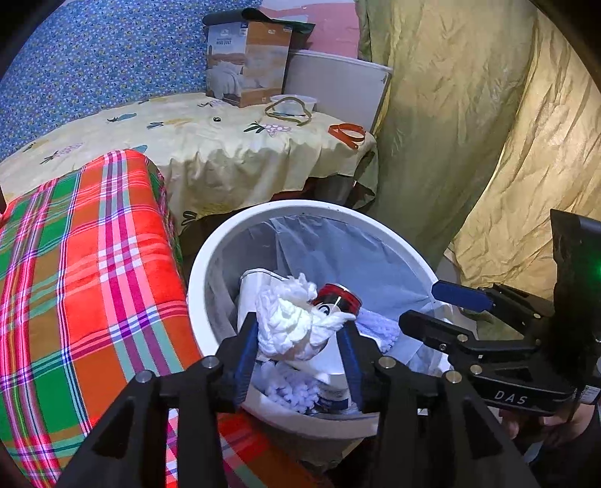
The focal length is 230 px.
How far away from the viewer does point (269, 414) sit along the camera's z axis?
10.7 cm

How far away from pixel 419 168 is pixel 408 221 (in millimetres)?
233

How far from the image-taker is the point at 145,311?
137mm

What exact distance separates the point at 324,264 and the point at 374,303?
8.3cm

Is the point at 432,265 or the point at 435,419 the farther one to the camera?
the point at 432,265

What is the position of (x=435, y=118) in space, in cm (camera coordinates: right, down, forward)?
(52.3, -53.2, 64.0)

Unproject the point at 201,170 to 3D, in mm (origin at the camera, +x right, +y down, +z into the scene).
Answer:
(-236, -217, 504)

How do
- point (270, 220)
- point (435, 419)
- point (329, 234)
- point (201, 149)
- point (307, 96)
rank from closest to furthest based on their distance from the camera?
1. point (435, 419)
2. point (270, 220)
3. point (329, 234)
4. point (201, 149)
5. point (307, 96)

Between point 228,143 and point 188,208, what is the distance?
0.206 meters

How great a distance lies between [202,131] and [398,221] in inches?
32.94

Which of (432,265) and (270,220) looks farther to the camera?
(432,265)

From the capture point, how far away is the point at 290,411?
112 mm

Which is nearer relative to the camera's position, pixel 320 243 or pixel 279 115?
pixel 320 243

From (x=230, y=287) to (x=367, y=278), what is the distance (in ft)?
0.551

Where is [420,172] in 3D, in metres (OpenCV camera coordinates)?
(0.489, -0.344, 0.787)

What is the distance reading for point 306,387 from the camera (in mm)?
159

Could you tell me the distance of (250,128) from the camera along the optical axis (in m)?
0.642

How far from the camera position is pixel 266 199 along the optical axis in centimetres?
69.2

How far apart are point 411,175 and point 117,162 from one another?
95.7 cm

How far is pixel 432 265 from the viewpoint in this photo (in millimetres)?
985

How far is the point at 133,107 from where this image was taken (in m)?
0.795

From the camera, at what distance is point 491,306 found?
5.51 inches

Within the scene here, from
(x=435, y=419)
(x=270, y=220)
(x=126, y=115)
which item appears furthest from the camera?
(x=126, y=115)
